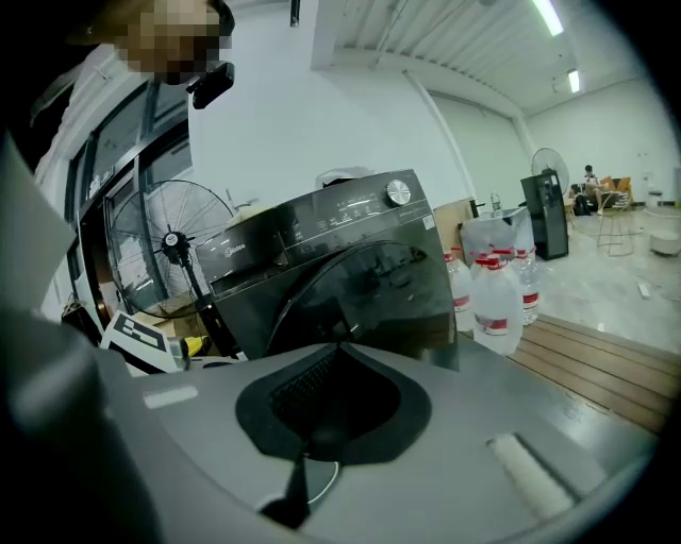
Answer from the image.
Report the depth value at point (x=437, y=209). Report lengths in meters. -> Roughly 1.23 m from the viewpoint.
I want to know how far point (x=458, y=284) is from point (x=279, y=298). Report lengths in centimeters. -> 97 cm or so.
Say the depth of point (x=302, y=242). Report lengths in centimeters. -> Roughly 32 cm.
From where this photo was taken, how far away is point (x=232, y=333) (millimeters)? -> Somewhere near 313 mm.
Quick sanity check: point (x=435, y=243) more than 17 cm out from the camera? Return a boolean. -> True
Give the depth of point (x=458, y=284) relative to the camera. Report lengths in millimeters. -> Maybe 831 mm.
